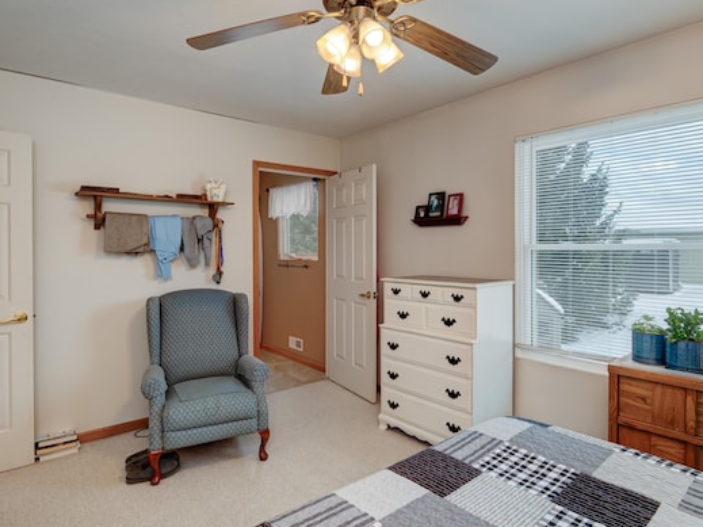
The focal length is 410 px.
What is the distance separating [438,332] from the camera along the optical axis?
2802 millimetres

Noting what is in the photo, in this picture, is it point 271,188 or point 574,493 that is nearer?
point 574,493

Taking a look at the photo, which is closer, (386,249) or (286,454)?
(286,454)

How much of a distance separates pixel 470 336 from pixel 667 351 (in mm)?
996

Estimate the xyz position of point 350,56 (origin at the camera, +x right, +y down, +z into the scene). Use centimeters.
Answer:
(-1, -73, 143)

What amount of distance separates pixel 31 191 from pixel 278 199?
2.81 m

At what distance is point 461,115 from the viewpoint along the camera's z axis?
3211 mm

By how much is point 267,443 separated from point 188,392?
27.4 inches

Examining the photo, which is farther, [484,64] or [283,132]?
[283,132]

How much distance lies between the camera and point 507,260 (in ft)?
9.66

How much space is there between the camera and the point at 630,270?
2.40 m

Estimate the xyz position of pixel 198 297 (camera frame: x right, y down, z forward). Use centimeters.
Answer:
(-117, 26, 312)

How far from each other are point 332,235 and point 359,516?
3.33 meters

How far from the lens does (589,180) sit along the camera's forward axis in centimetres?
256

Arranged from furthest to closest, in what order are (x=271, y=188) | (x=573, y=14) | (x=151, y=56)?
(x=271, y=188), (x=151, y=56), (x=573, y=14)

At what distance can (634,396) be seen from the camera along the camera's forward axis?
2.02 meters

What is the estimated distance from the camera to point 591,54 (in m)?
2.45

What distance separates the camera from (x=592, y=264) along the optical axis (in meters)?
2.56

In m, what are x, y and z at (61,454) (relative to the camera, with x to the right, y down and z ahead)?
(-1.95, 1.28, 2.74)

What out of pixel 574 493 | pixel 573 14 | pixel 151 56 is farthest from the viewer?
pixel 151 56

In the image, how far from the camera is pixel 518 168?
9.43 ft

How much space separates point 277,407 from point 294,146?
8.15 ft

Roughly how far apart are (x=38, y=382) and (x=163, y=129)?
81.7 inches
